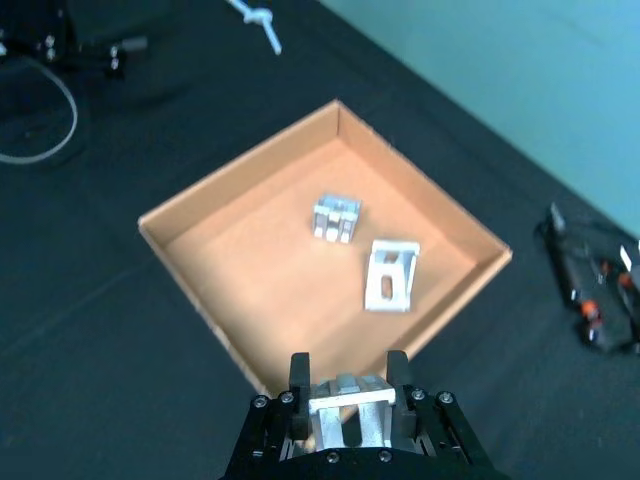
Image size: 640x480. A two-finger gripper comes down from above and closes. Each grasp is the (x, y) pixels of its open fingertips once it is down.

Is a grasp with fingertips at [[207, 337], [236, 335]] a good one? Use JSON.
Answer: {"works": false, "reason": "off_balance"}

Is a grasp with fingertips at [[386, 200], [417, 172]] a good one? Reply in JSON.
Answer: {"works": true}

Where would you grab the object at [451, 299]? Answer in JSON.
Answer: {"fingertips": [[420, 296], [461, 336]]}

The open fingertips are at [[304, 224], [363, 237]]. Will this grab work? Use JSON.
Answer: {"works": true}

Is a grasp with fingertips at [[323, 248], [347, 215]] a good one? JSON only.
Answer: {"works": true}

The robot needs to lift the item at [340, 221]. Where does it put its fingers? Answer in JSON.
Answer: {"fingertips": [[295, 222], [372, 240]]}

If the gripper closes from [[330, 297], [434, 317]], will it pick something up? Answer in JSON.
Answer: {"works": false, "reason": "blocked"}

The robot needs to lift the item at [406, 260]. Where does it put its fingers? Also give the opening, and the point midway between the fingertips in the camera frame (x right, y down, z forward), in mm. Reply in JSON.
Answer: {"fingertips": [[351, 278], [424, 283]], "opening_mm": 57, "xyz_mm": [54, 31, 307]}

